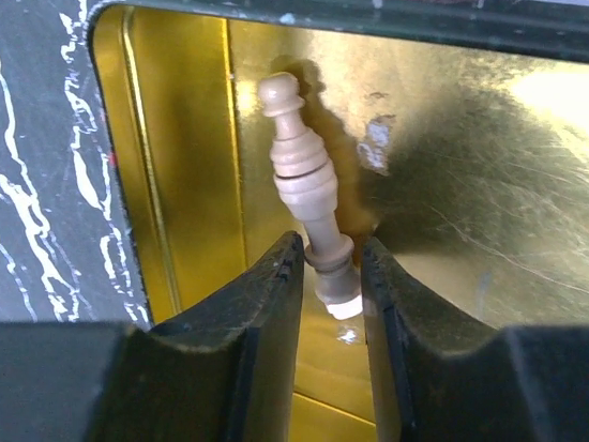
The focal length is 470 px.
### Is the gripper more to the left than the gold tray at column 571, row 189 is? Return a boolean.
True

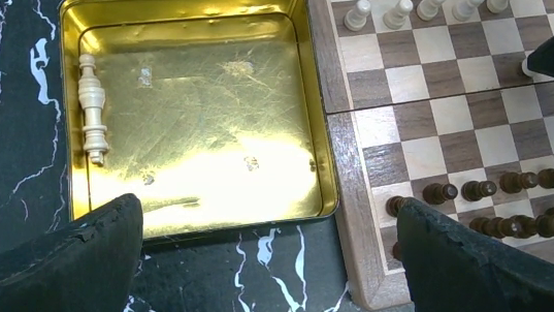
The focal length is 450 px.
### Is the gripper more to the left than the gold tray at column 221, row 153 is? Return a boolean.
False

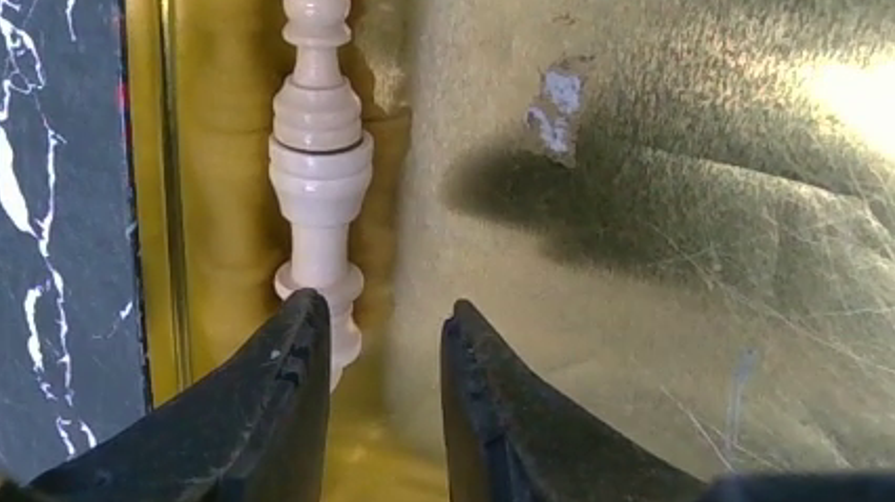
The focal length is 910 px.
### Is the gripper more to the left than the gold tray at column 885, row 236 is? Return a boolean.
True

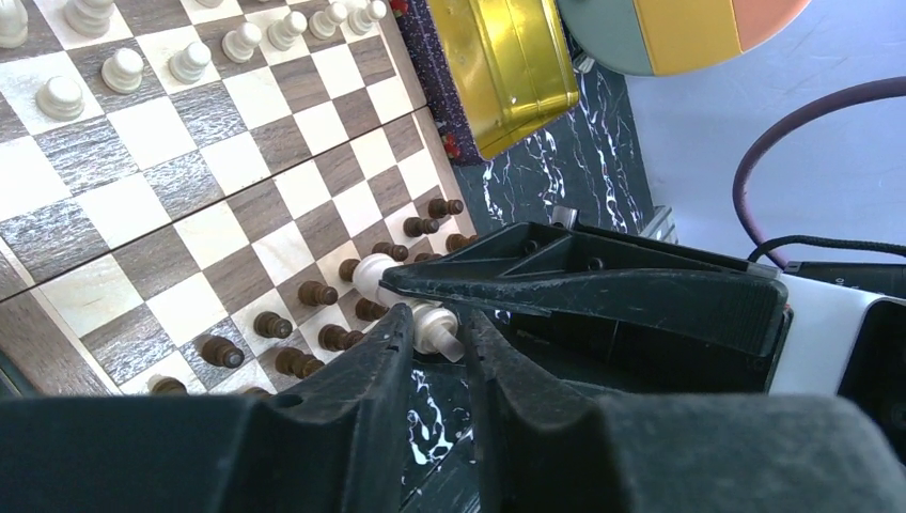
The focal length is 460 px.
### Is the gripper more to the left than the pawn at column 244, row 37 is? Return a boolean.
False

